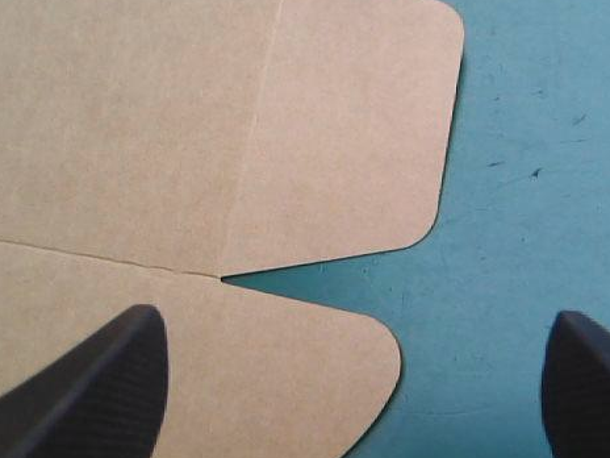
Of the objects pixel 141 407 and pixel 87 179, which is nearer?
pixel 141 407

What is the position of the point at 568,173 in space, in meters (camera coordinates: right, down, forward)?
(0.118, -0.025, 0.284)

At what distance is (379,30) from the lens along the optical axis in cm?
32.3

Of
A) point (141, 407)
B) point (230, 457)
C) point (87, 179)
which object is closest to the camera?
point (141, 407)

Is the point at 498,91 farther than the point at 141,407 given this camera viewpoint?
Yes

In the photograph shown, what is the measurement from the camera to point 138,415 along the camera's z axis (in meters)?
0.11

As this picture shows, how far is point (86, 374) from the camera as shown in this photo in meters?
0.10

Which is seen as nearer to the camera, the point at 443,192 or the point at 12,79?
the point at 443,192

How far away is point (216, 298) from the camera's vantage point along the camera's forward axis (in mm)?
311

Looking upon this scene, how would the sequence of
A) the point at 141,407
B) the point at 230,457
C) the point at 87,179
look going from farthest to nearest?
the point at 87,179 → the point at 230,457 → the point at 141,407

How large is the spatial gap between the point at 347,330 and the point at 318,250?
40 millimetres

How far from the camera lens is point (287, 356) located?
29.4 centimetres

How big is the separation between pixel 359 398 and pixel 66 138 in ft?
0.68

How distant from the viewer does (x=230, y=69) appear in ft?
1.13

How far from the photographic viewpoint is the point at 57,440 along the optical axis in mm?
85

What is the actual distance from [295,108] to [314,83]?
16mm

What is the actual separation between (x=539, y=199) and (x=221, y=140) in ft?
0.52

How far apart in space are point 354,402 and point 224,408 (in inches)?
2.29

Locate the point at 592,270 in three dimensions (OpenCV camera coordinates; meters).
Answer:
(0.121, 0.018, 0.269)

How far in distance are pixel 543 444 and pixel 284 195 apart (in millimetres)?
155

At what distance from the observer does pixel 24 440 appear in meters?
0.08

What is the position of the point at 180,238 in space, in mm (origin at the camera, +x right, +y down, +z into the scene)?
(-60, 5, 324)

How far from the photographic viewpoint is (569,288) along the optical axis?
0.885ft
